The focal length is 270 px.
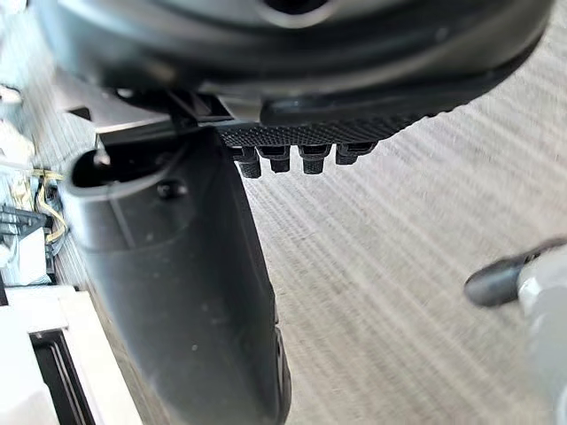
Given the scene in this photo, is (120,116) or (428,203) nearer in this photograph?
(120,116)

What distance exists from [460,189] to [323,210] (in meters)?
0.31

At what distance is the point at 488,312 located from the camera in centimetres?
53.6

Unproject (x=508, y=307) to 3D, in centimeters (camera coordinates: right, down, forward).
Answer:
(43.3, 17.9, 52.6)

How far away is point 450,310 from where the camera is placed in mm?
558

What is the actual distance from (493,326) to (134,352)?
671mm

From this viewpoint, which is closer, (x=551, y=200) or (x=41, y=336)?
(x=551, y=200)

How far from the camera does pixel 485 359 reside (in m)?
0.53

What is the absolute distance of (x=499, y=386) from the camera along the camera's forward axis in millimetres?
514

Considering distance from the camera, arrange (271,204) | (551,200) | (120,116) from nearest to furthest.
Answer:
(120,116) → (551,200) → (271,204)

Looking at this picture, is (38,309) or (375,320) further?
(38,309)

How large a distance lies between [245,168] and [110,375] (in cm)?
101.0

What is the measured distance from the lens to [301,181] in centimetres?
72.7

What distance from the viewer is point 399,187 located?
0.63 metres

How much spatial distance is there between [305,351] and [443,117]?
64.6cm

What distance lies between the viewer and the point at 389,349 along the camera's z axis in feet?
1.93

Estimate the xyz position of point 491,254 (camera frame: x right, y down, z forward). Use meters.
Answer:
(0.416, 0.077, 0.548)

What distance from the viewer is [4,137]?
46.05 inches

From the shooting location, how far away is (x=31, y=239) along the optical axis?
44.88 inches

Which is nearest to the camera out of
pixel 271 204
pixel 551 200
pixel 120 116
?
pixel 120 116

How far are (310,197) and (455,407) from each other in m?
0.55

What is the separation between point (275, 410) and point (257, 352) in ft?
0.07

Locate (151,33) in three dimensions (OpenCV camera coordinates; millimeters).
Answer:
(-20, -27, 40)
